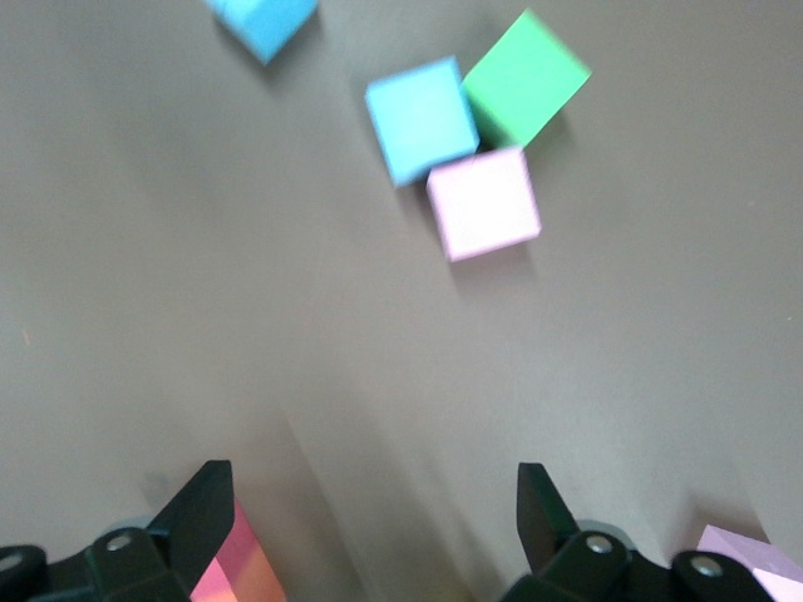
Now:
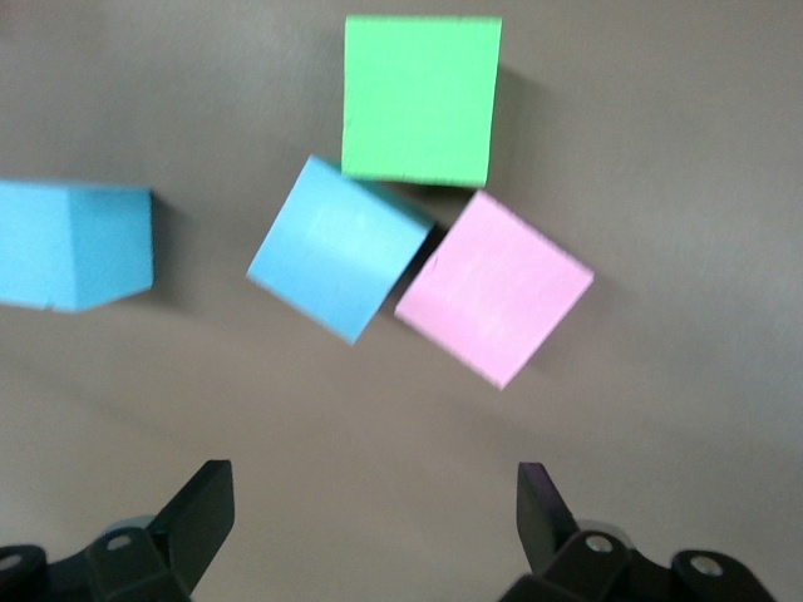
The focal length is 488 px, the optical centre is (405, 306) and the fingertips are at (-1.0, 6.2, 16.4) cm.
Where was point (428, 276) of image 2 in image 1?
[465, 172]
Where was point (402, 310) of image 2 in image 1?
[435, 182]
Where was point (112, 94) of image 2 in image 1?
out of view
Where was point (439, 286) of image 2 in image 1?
[468, 180]
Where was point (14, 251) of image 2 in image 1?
out of view
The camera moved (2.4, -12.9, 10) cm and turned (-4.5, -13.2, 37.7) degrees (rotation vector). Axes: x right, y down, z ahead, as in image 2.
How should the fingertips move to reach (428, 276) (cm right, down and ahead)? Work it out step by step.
In image 1: (465, 172)
Lens distortion: small
Corrected for the turn = (465, 172) rotated by (4.5, 13.2, -37.7) degrees = (463, 81)
Parallax in y = 81 − 276 = -195 px
Pixels from centre = 81 − 306 = -225 px
Depth = (focal length × move down − pixels from centre × move ahead) ÷ parallax = (488 × (-12.9) − (-225) × 10) ÷ (-195) = (-6295.2 − (-2250)) ÷ (-195) = -4045.2 ÷ (-195) = 20.7 cm
Right of the camera = (x − centre x) × depth ÷ focal length = (428 − 405) × 20.7 ÷ 488 = 1.0 cm
Down from the camera = (y − centre y) × depth ÷ focal length = (276 − 306) × 20.7 ÷ 488 = -1.3 cm
Offset = (right, down, depth) − fingertips = (1.0, -1.3, 20.7) − (-1.0, 6.2, 16.4) = (2.0, -7.5, 4.3) cm
If I closed now, would that point be between the fingertips? no
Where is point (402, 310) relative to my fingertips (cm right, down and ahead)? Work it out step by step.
In image 1: (435, 182)
Lens distortion: small
Corrected for the turn = (435, 182) rotated by (4.5, 13.2, -37.7) degrees = (445, 111)
Parallax in y = 111 − 310 = -199 px
Pixels from centre = 111 − 306 = -195 px
Depth = (focal length × move down − pixels from centre × move ahead) ÷ parallax = (488 × (-12.9) − (-195) × 10) ÷ (-199) = (-6295.2 − (-1950)) ÷ (-199) = -4345.2 ÷ (-199) = 21.8 cm
Right of the camera = (x − centre x) × depth ÷ focal length = (402 − 405) × 21.8 ÷ 488 = -0.1 cm
Down from the camera = (y − centre y) × depth ÷ focal length = (310 − 306) × 21.8 ÷ 488 = 0.2 cm
Offset = (right, down, depth) − fingertips = (-0.1, 0.2, 21.8) − (-1.0, 6.2, 16.4) = (0.9, -6.0, 5.4) cm
If I closed now, would that point be between the fingertips? no
